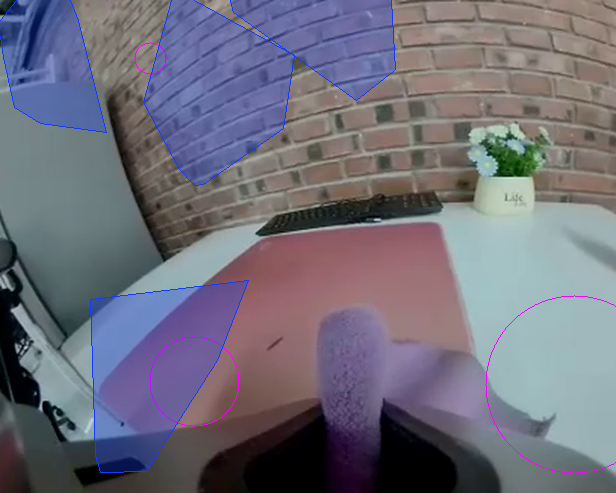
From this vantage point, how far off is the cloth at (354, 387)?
Approx. 7.9 cm.
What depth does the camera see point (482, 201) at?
Approx. 37.8 cm.
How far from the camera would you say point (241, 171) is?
Approx. 71.3 cm.
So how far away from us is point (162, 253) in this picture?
Approx. 105.1 cm.
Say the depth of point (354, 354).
Approx. 8.4 cm.
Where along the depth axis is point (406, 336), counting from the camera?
Approx. 16.5 cm.
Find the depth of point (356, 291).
Approx. 25.1 cm.
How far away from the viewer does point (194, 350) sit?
Approx. 23.5 cm.
